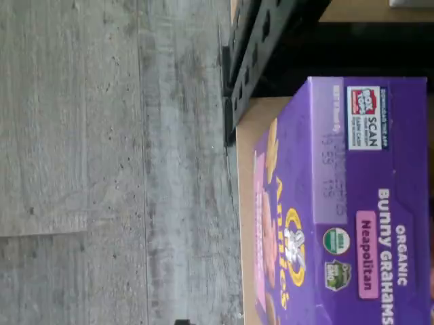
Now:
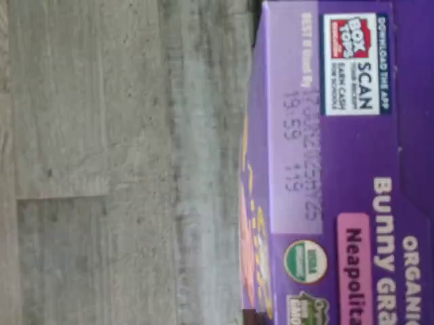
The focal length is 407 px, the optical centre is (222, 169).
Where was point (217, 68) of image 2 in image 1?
[190, 114]
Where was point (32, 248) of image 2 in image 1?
[11, 282]
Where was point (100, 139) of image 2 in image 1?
[80, 179]
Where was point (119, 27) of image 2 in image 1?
[102, 77]
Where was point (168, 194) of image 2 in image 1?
[143, 230]
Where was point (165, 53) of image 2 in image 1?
[144, 100]
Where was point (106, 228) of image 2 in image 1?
[83, 263]
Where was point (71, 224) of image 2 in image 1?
[50, 259]
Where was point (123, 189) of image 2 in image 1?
[100, 225]
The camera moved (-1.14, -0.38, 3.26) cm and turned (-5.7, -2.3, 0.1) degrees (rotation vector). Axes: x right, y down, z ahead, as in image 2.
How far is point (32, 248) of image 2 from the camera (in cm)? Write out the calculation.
Same point in image 1: (11, 282)
Lens distortion: small
With the camera's turn undone = (11, 282) rotated by (5.7, 2.3, -0.1) degrees = (36, 238)
Shift in y = 238 - 248 = -10 px
Pixels from centre = 238 - 169 = 69 px
Depth = (focal length · move down - pixels from centre · move ahead) / shift = (407 · (-0.38) - 69 · 3.26) / (-10) = (-154.66 - 224.94) / (-10) = -379.6 / (-10) = 38.0 cm
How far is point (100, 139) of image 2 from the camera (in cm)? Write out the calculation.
Same point in image 1: (80, 179)
Lens distortion: small
With the camera's turn undone = (80, 179) rotated by (5.7, 2.3, -0.1) degrees = (98, 139)
Shift in x = 98 - 100 = -2 px, too small to triangulate
Estimated depth ≈ 38.6 cm
